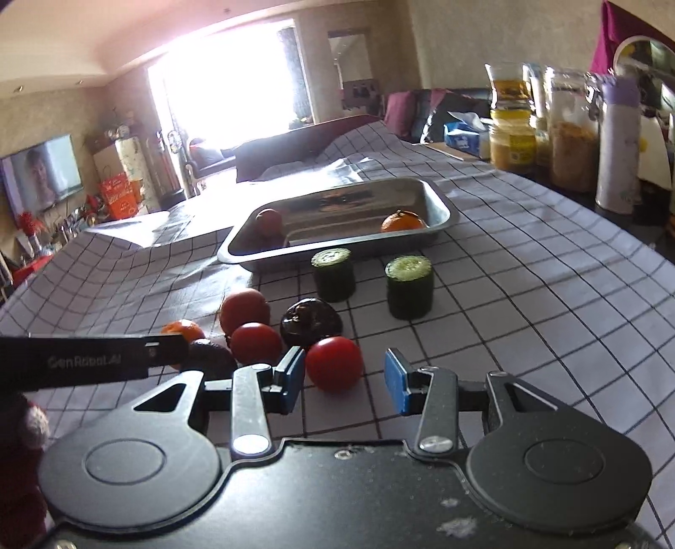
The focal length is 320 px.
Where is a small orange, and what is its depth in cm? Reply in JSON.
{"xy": [401, 222], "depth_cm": 29.5}
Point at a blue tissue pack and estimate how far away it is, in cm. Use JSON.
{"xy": [462, 137], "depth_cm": 58.6}
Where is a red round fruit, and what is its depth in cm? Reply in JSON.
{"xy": [245, 308], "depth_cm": 22.0}
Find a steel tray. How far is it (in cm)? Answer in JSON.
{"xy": [270, 256], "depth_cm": 28.0}
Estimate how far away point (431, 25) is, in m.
2.251
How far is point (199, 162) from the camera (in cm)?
394.0
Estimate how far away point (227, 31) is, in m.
2.864
